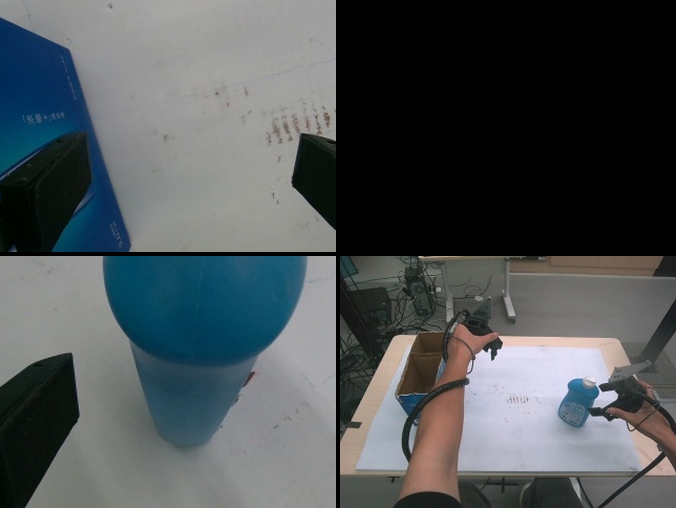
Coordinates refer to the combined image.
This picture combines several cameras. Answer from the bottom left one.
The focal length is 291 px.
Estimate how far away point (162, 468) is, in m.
0.20
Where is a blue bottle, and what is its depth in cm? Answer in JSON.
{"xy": [203, 313], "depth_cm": 6.1}
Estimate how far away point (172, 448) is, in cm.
20.4
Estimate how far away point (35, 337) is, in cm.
23.9
